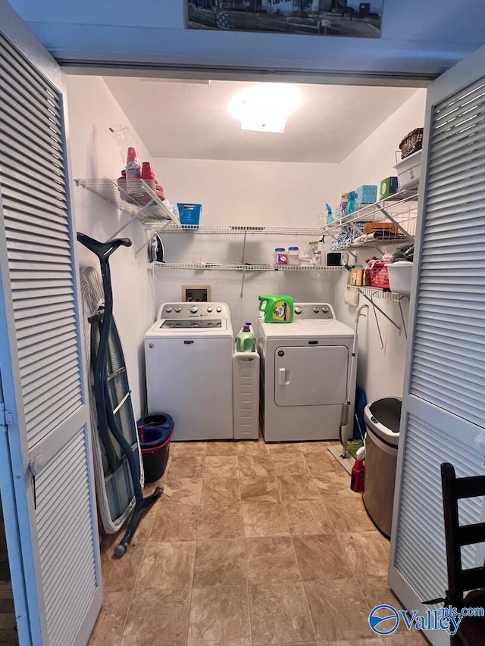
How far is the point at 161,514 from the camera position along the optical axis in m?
1.75

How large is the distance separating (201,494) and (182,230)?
7.18 feet

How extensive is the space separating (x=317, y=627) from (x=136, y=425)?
4.62ft

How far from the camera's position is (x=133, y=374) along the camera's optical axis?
2238 millimetres

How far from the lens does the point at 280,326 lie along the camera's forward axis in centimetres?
255

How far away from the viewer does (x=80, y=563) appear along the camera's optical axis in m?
1.08

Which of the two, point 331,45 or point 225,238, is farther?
point 225,238

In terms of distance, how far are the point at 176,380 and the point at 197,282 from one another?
110 cm

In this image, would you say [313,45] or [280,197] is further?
[280,197]

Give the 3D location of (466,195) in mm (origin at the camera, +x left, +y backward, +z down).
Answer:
(-709, -933, -406)

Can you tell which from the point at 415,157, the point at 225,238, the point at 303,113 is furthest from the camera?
the point at 225,238

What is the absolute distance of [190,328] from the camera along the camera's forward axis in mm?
2531

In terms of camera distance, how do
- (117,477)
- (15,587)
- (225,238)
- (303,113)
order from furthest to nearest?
(225,238) > (303,113) > (117,477) > (15,587)

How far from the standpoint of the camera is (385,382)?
215 centimetres

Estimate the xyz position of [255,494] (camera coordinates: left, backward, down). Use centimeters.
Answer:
(-8, -191, 112)

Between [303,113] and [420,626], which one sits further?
[303,113]

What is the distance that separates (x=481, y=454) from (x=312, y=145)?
2.55 metres

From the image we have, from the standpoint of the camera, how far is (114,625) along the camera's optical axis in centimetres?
120

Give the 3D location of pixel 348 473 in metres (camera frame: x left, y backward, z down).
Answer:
(-0.77, -2.12, 1.09)

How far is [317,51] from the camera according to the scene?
942 mm

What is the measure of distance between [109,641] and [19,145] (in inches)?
69.0

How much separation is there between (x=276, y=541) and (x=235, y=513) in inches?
11.6

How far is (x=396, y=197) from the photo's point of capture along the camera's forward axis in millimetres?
1539
